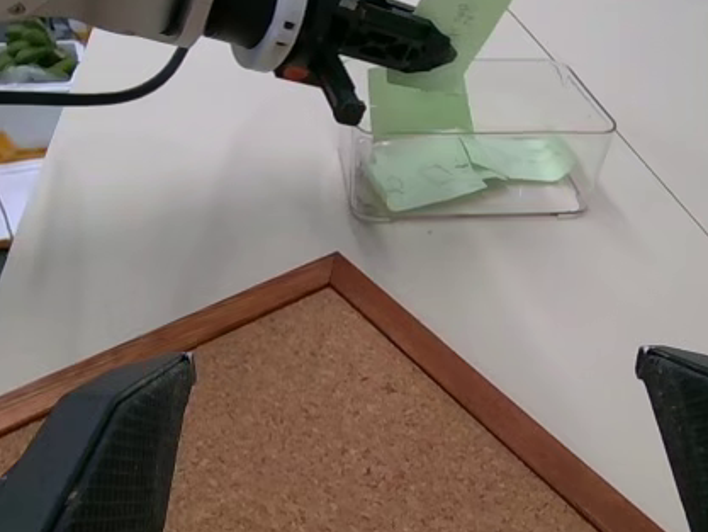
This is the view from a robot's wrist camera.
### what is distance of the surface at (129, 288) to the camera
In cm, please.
About 32.5 centimetres

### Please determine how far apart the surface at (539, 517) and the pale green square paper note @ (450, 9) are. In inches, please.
About 10.2 inches

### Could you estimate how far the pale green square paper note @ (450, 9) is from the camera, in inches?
About 14.1 inches

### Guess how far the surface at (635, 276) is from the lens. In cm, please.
About 36.0 centimetres

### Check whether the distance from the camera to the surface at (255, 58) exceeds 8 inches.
Yes

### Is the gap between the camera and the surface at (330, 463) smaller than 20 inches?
Yes

